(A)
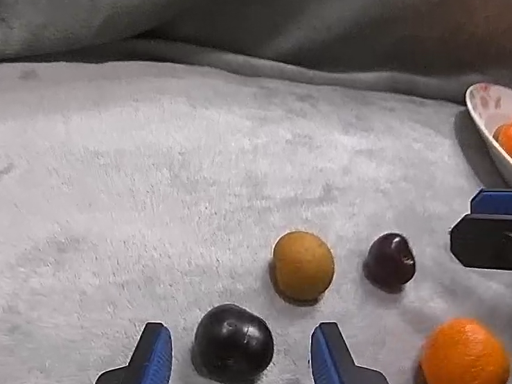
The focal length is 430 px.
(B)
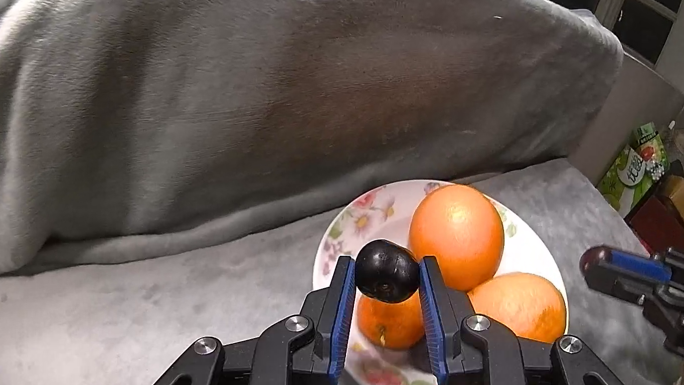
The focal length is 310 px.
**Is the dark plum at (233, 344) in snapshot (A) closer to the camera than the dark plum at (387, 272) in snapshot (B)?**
No.

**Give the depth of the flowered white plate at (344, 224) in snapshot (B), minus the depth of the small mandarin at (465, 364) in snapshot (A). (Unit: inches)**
2.7 inches.

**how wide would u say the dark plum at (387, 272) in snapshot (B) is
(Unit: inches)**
1.0 inches.

